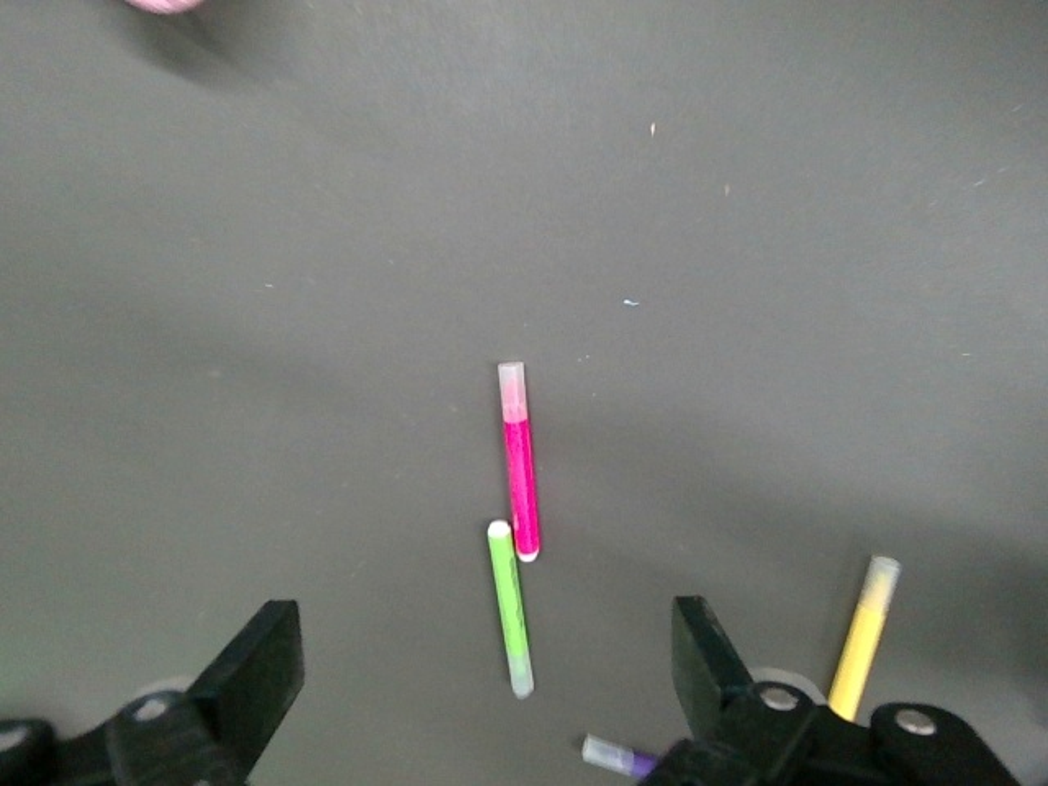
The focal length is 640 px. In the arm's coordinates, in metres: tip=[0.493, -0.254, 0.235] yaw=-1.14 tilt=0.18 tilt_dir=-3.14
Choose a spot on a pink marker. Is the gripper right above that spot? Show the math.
Pink marker: at (511, 372)
Spot straight below the gripper: (540, 403)
Offset right in the picture ≈ -0.017 m
Offset up in the picture ≈ 0.022 m
Picture right, in the arm's axes = (cos(yaw), sin(yaw)) = (cos(-1.14), sin(-1.14)) = (0.418, -0.909)
Picture up, in the arm's axes = (-sin(yaw), cos(yaw)) = (0.909, 0.418)
Move = offset right × picture right + offset up × picture up = -0.017 × (0.418, -0.909) + 0.022 × (0.909, 0.418) = (0.013, 0.025) m
Target = tip + move = (0.493, -0.254) + (0.013, 0.025) = (0.506, -0.229) m
Distance to move = √(0.013² + 0.025²) = 0.028 m
Lined up (within 0.02 m)? 0.028 ≥ 0.02, so no
